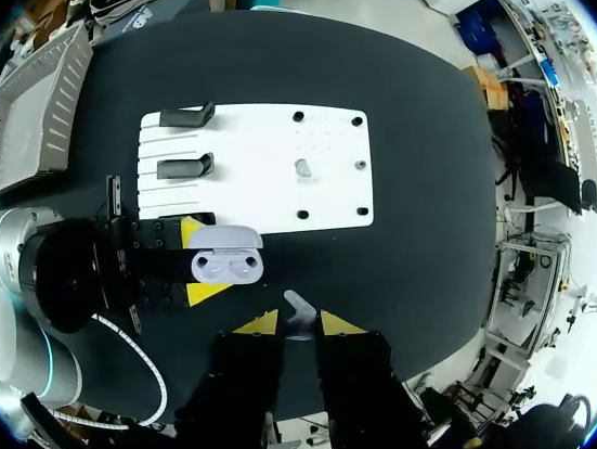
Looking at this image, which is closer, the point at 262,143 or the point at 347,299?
the point at 262,143

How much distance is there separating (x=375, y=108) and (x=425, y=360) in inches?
19.79

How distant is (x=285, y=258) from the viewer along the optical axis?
0.282m

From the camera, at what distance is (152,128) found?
221 mm

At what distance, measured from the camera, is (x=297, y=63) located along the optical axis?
0.261m

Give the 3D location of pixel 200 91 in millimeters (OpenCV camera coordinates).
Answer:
(-124, -169, 237)

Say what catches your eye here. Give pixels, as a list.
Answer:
- small white earbud (298, 307)

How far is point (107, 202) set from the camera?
12.4cm

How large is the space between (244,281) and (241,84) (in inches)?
9.60

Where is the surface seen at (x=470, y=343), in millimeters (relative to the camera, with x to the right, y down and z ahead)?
(1773, 1224, 1617)

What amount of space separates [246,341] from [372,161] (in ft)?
0.911

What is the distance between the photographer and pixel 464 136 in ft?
1.139

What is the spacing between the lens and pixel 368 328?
12.83 inches

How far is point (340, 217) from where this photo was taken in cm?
28.6

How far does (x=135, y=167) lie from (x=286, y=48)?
0.853 feet

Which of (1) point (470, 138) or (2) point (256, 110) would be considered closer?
(2) point (256, 110)

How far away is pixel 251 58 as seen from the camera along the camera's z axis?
246 millimetres

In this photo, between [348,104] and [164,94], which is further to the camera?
[348,104]
